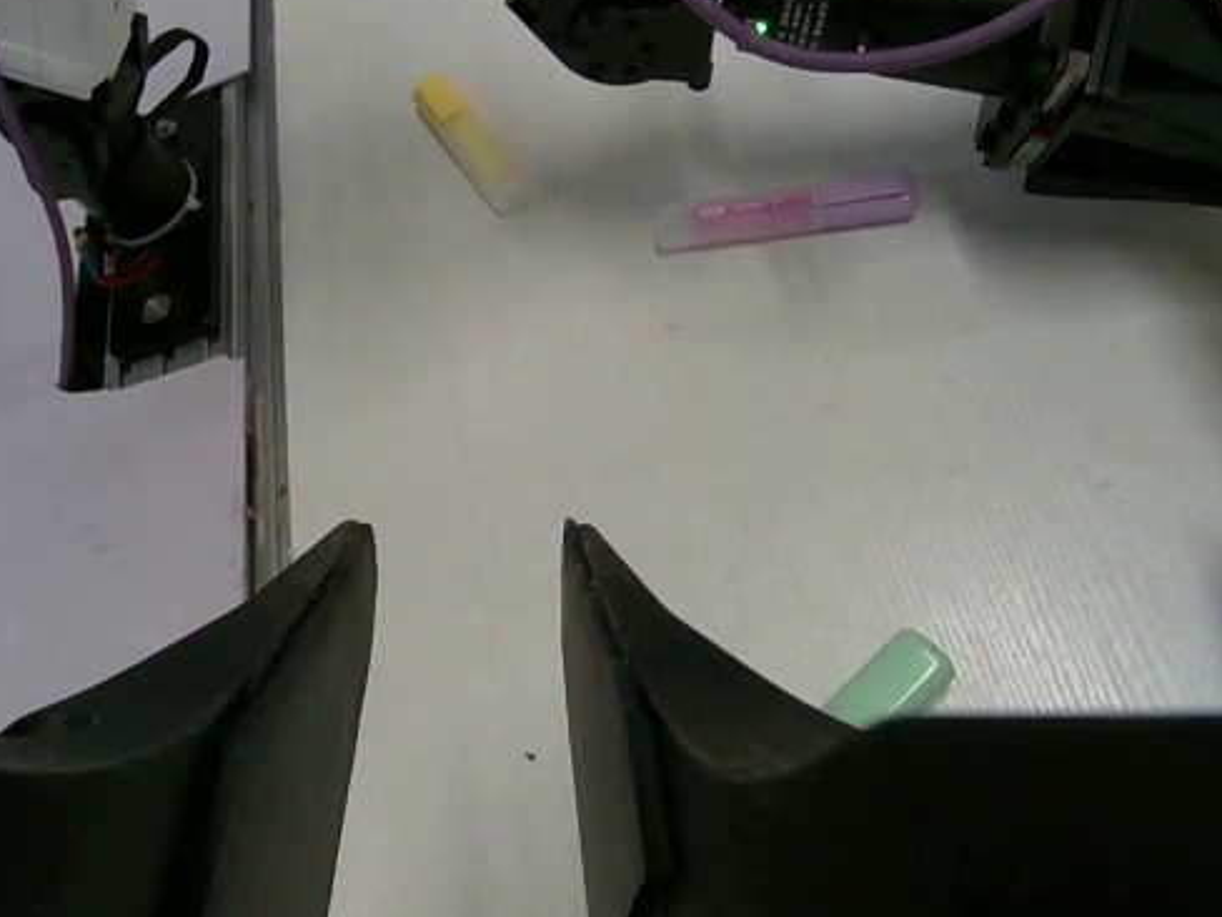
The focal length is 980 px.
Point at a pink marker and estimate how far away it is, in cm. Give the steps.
Pixel: (877, 199)
Opposite edges: (657, 232), (917, 193)
Apparent size = sqrt((917 - 657)**2 + (232 - 193)**2) = 263 px
Real size ~ 11.9 cm
Depth = focal length * real size / apparent size = 980 * 11.9 / 263 = 44.3 cm
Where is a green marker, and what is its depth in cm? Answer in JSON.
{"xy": [905, 675], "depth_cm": 34.5}
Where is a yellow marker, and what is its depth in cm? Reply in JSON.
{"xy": [494, 171], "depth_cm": 53.5}
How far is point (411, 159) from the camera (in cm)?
57.2
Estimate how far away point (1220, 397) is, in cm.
36.5
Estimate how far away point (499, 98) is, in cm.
57.0
